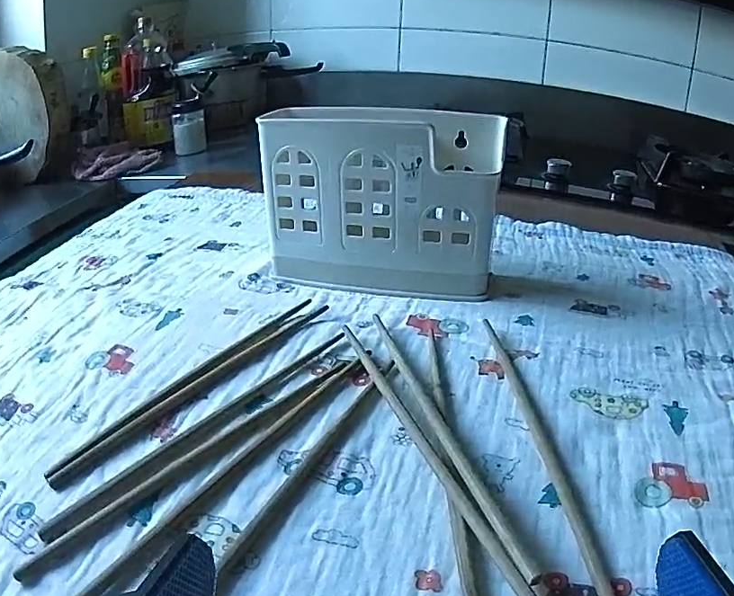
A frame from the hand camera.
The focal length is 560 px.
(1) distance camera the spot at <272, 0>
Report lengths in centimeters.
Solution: 123 centimeters
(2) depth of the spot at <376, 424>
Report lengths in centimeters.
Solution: 31 centimeters
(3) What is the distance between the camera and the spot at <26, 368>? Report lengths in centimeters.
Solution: 37 centimeters
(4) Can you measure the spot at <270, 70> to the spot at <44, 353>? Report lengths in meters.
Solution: 0.98 meters
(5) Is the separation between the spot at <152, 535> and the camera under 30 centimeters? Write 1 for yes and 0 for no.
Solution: 1
